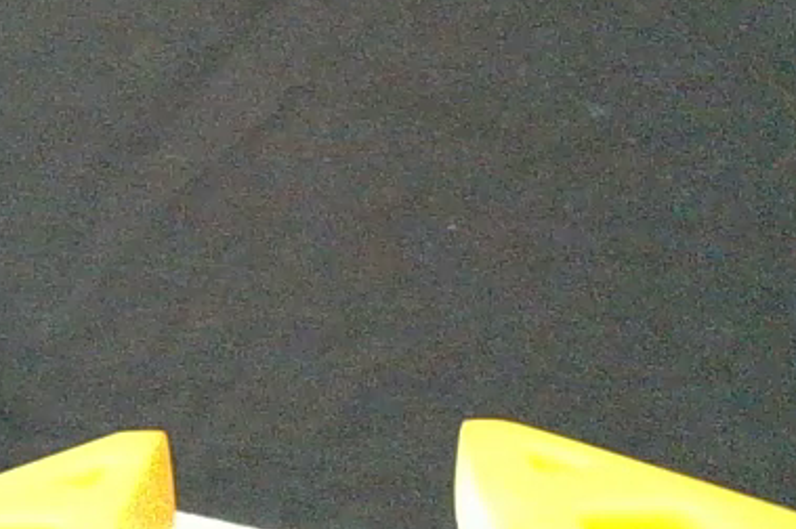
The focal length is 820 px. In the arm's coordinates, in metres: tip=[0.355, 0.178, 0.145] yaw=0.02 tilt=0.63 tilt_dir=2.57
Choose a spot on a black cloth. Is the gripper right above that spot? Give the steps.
Black cloth: at (299, 59)
Spot straight below the gripper: (582, 244)
Offset right in the picture ≈ -0.079 m
Offset up in the picture ≈ 0.048 m
Picture right, in the arm's axes = (cos(yaw), sin(yaw)) = (cos(0.02), sin(0.02)) = (1.000, 0.020)
Picture up, in the arm's axes = (-sin(yaw), cos(yaw)) = (-0.020, 1.000)
Move = offset right × picture right + offset up × picture up = -0.079 × (1.000, 0.020) + 0.048 × (-0.020, 1.000) = (-0.080, 0.046) m
Goal = tip + move = (0.355, 0.178) + (-0.080, 0.046) = (0.275, 0.224) m
Distance to move = √((-0.080)² + 0.046²) = 0.092 m
Lined up (within 0.02 m)? 0.092 ≥ 0.02, so no
